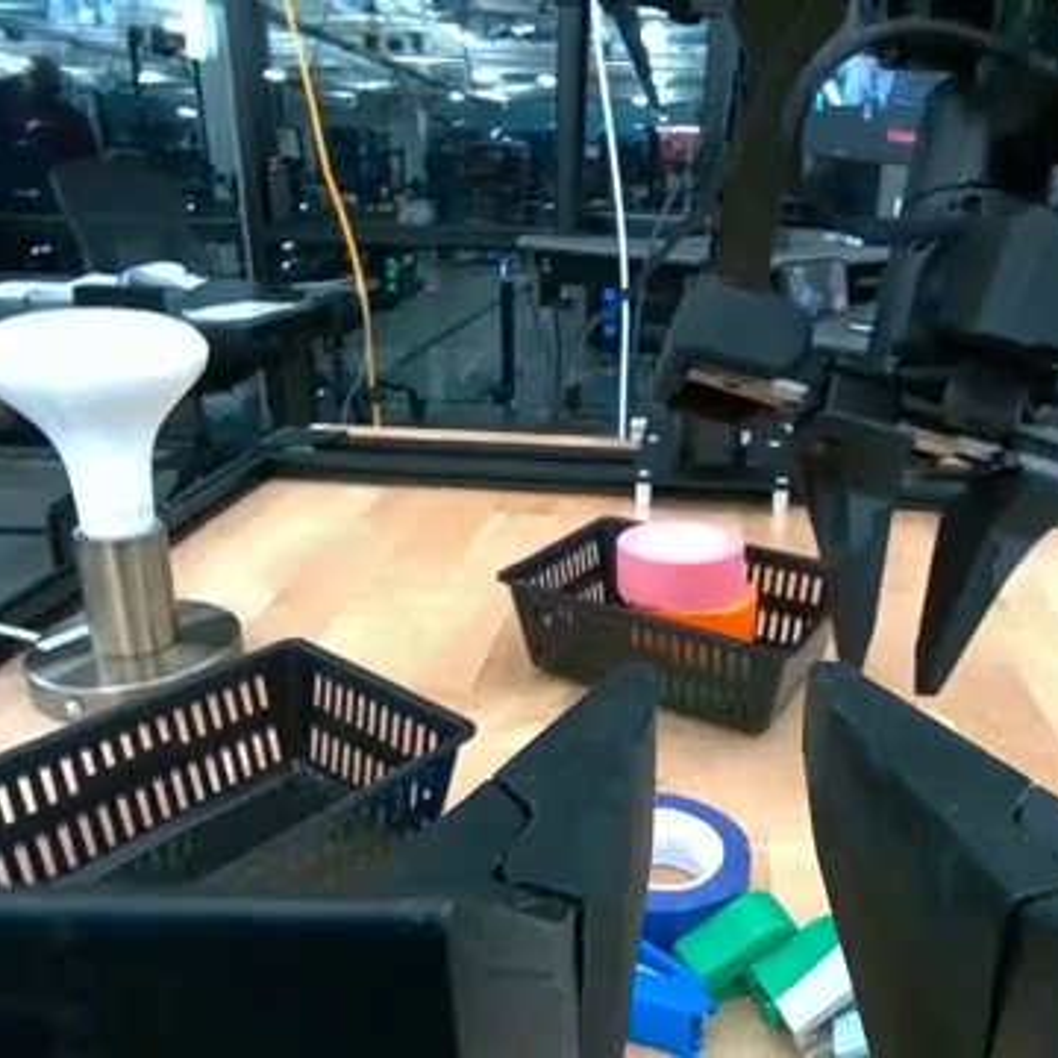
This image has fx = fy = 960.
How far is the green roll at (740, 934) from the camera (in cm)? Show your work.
True size ≈ 3.5 cm
Edge pixels: (697, 974), (775, 902)
Size in pixels = √((775 - 697)² + (974 - 902)²) = 106 px
Depth = focal length · true size / size in pixels = 960 · 3.5 / 106 = 31.7 cm
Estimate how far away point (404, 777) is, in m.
0.323
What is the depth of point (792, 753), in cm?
43.5
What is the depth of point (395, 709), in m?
0.369
